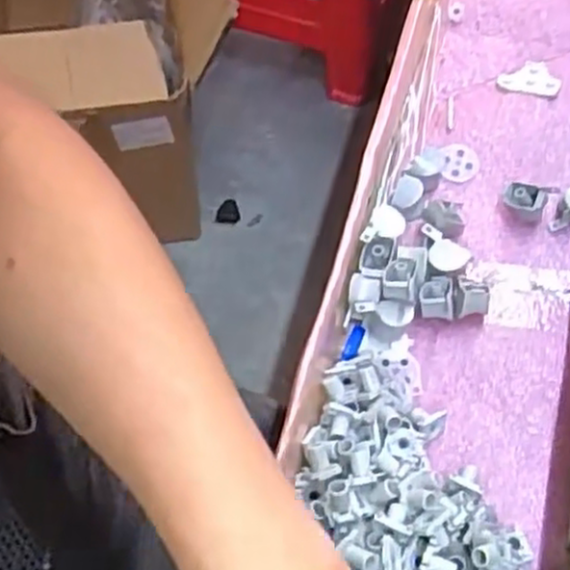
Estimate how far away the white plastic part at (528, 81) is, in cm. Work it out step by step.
Edges: (497, 77), (561, 87)
True span ≈ 4.7 cm
Apparent span = √((561 - 497)² + (87 - 77)²) = 65 px
Focal length ≈ 760 px
Depth = focal length × true span / apparent span = 760 × 4.7 / 65 = 55.0 cm
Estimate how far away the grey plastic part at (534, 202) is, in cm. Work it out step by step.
Edges: (503, 191), (559, 191)
True span ≈ 3.6 cm
Apparent span = 559 - 503 = 56 px
Depth = focal length × true span / apparent span = 760 × 3.6 / 56 = 48.9 cm
